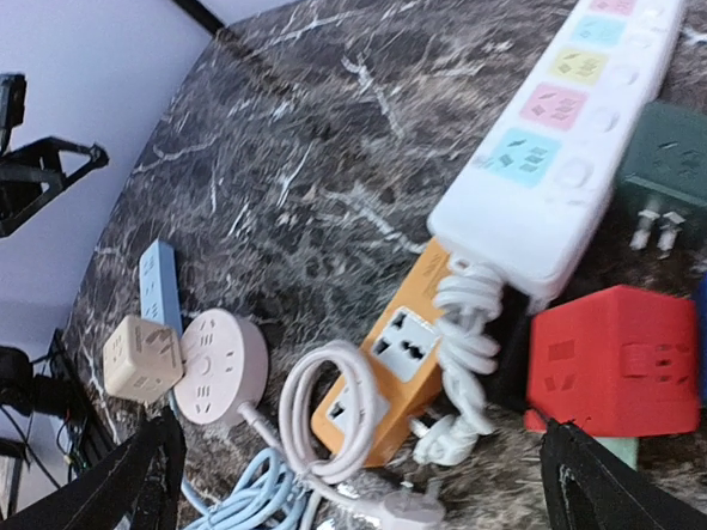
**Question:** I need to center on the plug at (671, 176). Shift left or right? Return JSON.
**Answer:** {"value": "right"}

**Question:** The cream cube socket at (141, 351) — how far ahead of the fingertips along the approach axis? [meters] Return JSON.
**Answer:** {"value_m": 0.167}

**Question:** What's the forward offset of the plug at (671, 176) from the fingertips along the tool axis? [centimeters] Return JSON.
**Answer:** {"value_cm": 9.8}

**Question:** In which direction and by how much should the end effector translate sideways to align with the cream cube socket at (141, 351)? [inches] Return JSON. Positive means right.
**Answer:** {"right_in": -7.6}

